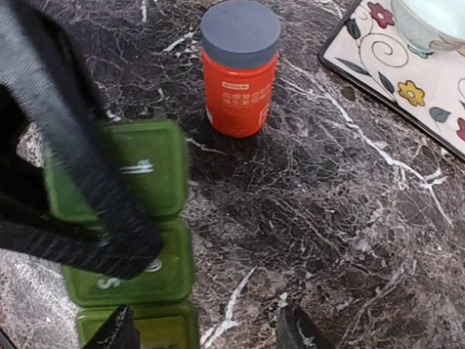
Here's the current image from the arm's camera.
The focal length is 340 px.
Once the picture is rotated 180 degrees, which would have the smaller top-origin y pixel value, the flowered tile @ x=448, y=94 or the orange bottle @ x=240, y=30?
The flowered tile
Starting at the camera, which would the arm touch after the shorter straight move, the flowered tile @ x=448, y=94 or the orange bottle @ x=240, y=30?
The orange bottle
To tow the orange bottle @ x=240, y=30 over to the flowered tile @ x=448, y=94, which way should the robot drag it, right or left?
Right
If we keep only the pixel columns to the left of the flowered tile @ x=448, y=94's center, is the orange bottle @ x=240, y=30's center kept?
Yes
